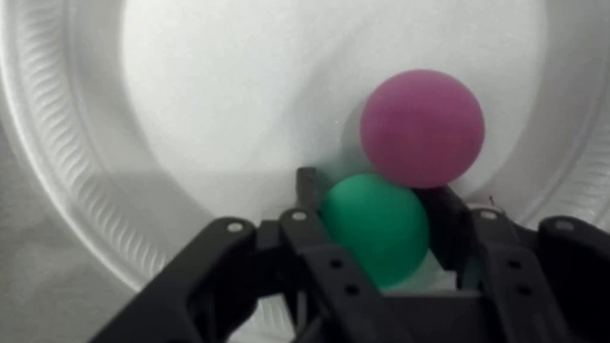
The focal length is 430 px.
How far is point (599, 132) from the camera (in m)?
0.152
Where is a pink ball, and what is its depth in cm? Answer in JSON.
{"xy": [422, 128], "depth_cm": 13.4}
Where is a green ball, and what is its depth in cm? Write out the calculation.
Location: (375, 238)
Edges: (340, 181), (420, 266)
Size in pixels = √((420 - 340)² + (266 - 181)²) = 117 px
Physical size ≈ 3.9 cm
Depth = focal length · physical size / size in pixels = 430 · 3.9 / 117 = 14.3 cm
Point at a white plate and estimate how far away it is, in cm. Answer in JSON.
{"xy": [257, 42], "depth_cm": 16.3}
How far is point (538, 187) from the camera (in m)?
0.166
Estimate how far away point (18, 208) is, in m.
0.190
